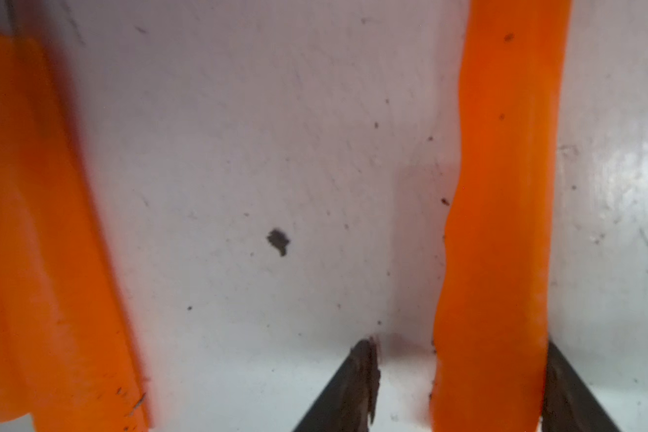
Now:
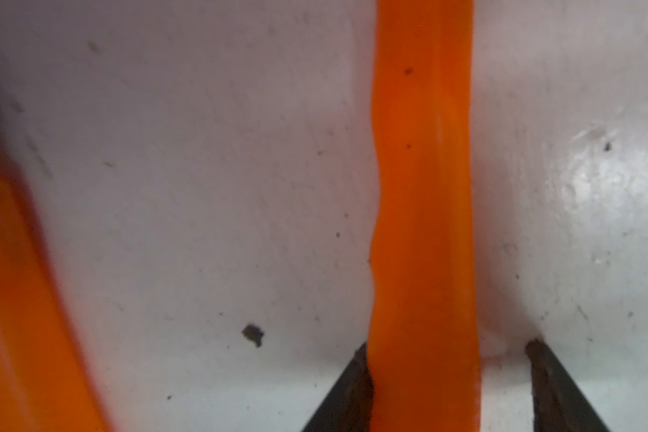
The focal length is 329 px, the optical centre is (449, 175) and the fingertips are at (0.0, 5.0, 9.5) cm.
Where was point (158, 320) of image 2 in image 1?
[183, 218]
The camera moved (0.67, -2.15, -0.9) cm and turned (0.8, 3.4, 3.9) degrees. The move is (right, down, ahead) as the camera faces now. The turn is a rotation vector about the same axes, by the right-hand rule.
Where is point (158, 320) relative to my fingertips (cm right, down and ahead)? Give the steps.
In image 1: (183, 218)
Lens distortion: small, but non-square pixels can throw off triangulation
Estimated depth ~ 9.5 cm
Right of the camera ~ -8.4 cm
Down from the camera ~ 3.9 cm
Offset = (right, down, depth) - fingertips = (-8.4, 3.9, 9.5) - (0.0, 5.0, 9.5) = (-8.4, -1.1, 0.0) cm
Between the fingers? no
